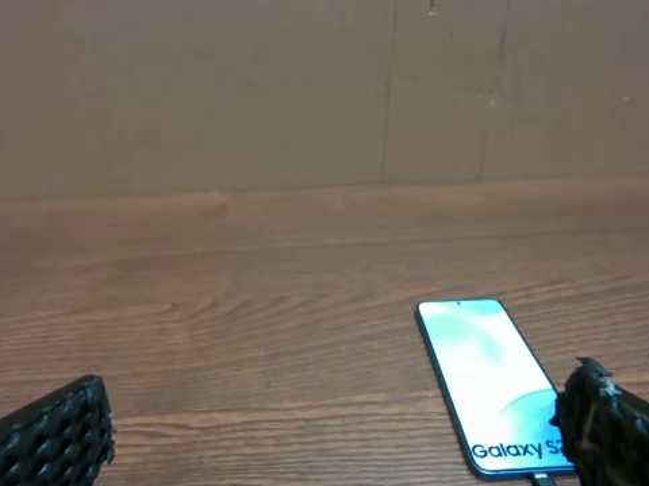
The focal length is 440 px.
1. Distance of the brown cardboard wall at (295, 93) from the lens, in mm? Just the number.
564
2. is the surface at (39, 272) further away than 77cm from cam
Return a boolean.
false
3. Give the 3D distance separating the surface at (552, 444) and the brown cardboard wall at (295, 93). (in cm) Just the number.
47
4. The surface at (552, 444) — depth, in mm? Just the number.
261
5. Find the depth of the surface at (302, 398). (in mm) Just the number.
303
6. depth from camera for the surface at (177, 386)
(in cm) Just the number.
31
